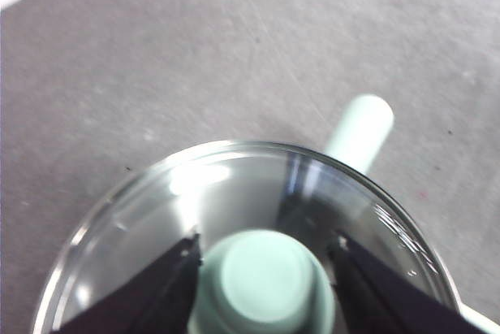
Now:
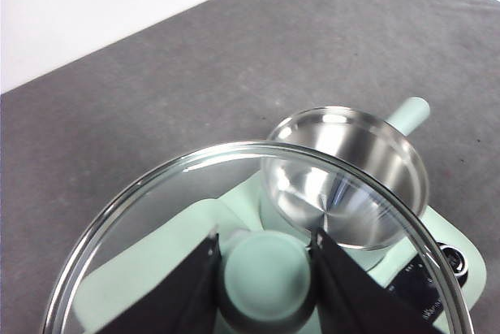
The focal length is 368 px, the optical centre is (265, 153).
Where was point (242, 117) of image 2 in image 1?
[89, 175]
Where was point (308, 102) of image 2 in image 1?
[198, 126]
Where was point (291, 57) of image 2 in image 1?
[163, 60]
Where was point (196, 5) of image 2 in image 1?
[6, 7]
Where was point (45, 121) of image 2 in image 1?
out of view
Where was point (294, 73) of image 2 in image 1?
[170, 84]
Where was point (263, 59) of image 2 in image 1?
[118, 71]
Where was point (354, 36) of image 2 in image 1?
[250, 16]
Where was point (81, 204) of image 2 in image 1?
out of view
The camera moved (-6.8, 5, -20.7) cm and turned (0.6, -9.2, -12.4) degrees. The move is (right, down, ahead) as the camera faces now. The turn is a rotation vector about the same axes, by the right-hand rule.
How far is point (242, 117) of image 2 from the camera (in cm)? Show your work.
Same point in image 1: (89, 175)
Lens distortion: small
With the camera's turn undone = (89, 175) rotated by (-0.6, 9.2, 12.4) degrees = (156, 148)
Parallax in x = 156 − 242 = -86 px
Pixels from centre = 156 − 265 = -109 px
Depth = (focal length × move right − pixels from centre × move ahead) / parallax = (368 × (-6.8) − (-109) × (-20.7)) / (-86) = (-2502.4 − 2256.3) / (-86) = -4758.7 / (-86) = 55.3 cm
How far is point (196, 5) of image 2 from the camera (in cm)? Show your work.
Same point in image 1: (6, 7)
Lens distortion: small
With the camera's turn undone = (6, 7) rotated by (-0.6, 9.2, 12.4) degrees = (119, -18)
Parallax in x = 119 − 196 = -77 px
Pixels from centre = 119 − 265 = -146 px
Depth = (focal length × move right − pixels from centre × move ahead) / parallax = (368 × (-6.8) − (-146) × (-20.7)) / (-77) = (-2502.4 − 3022.2) / (-77) = -5524.6 / (-77) = 71.7 cm
